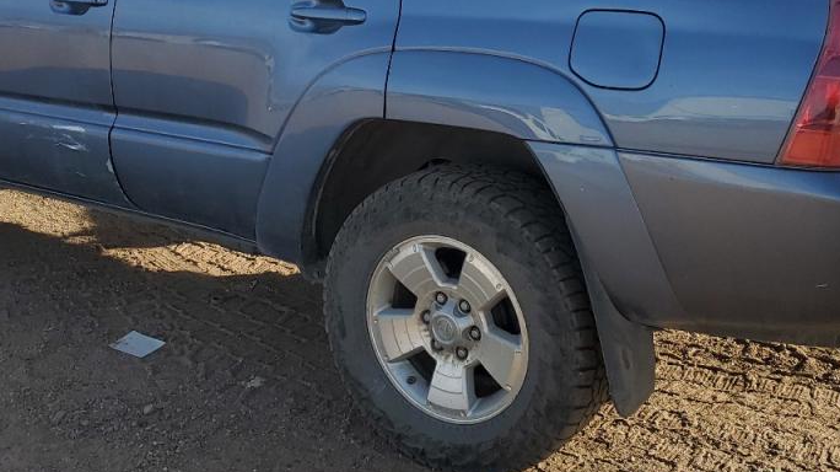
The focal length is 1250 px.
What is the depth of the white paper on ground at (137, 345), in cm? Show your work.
Edges: (111, 345), (163, 341)
Actual span ≈ 18.5 cm
Span in the image = √((163 - 111)² + (345 - 341)²) = 52 px
Depth = focal length × actual span / span in the image = 1250 × 18.5 / 52 = 444.7 cm
